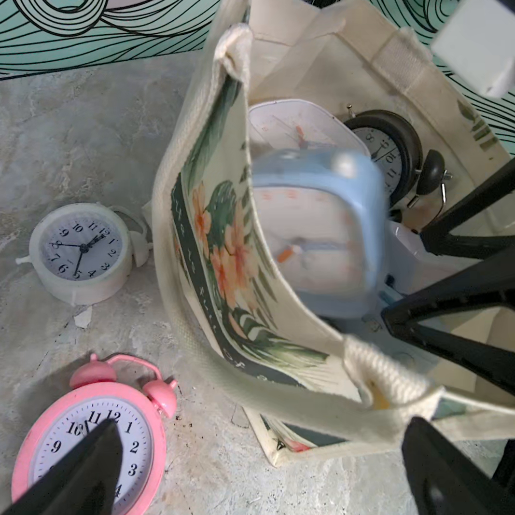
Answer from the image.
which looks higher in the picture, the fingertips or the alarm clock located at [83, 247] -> the alarm clock located at [83, 247]
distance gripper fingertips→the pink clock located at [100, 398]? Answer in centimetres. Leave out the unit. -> 23.7
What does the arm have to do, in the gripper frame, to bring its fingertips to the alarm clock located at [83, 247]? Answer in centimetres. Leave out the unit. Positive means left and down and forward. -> (17.3, 5.8, 21.7)
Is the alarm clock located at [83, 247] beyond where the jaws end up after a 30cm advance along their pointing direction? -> no
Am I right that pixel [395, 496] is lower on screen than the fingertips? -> yes
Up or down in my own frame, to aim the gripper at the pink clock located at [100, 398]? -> down
